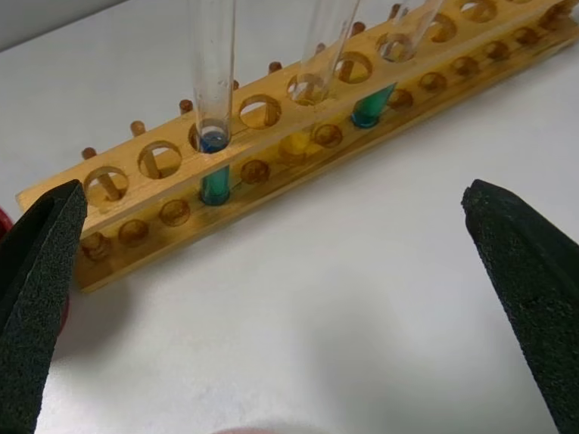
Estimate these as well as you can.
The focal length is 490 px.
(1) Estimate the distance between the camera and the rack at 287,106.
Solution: ~258 mm
